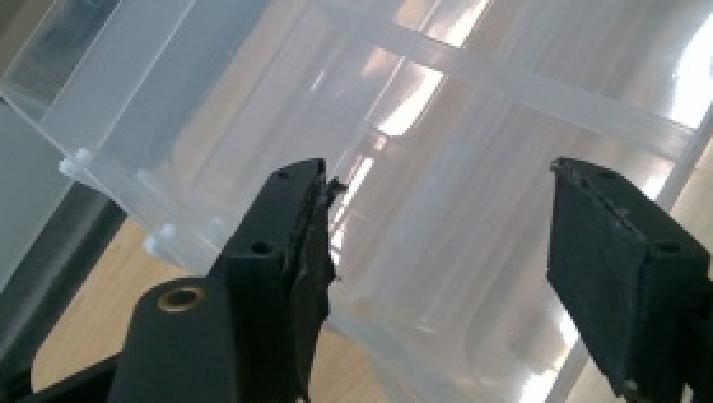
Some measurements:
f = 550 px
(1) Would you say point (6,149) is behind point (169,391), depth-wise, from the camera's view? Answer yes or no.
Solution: Yes
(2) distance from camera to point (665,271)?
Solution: Around 7.0 cm.
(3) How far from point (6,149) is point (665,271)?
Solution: About 145.3 cm, straight-line.
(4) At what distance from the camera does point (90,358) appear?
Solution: The depth is 43.8 cm.
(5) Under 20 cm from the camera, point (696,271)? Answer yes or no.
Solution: Yes
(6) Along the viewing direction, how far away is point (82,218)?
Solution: Point (82,218) sits about 144.6 cm away.
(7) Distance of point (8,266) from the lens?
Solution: Looks like 139.9 cm.
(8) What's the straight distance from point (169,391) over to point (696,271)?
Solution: Somewhere around 6.4 cm.
